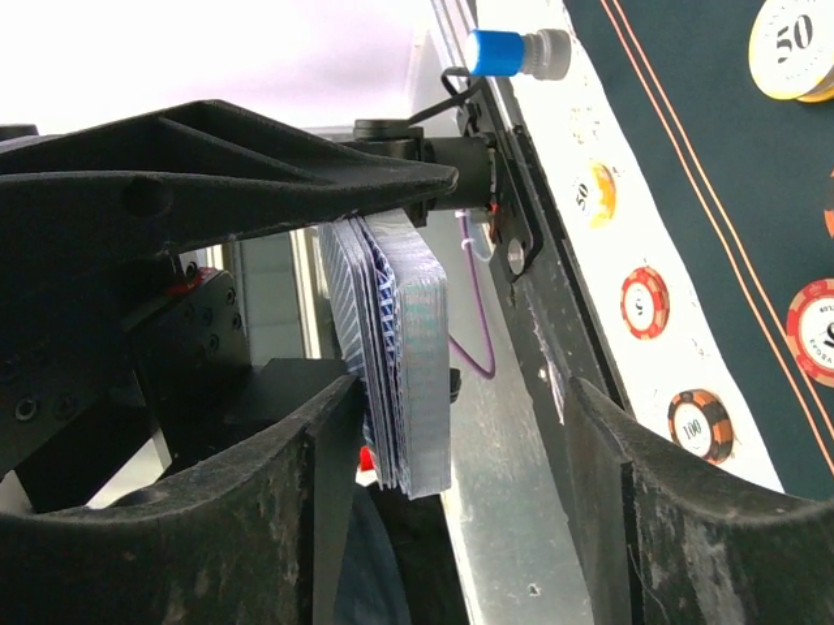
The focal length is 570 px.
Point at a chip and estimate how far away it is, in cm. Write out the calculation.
Position in the image: (701, 430)
Endpoints: (670, 406), (732, 439)
Span in pixels = √((732 - 670)² + (439 - 406)²) = 70 px
Physical span ≈ 3.6 cm
Distance = focal length · physical span / span in pixels = 570 · 3.6 / 70 = 29.3 cm
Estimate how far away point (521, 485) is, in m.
0.556
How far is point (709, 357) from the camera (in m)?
0.284
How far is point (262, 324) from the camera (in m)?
2.207
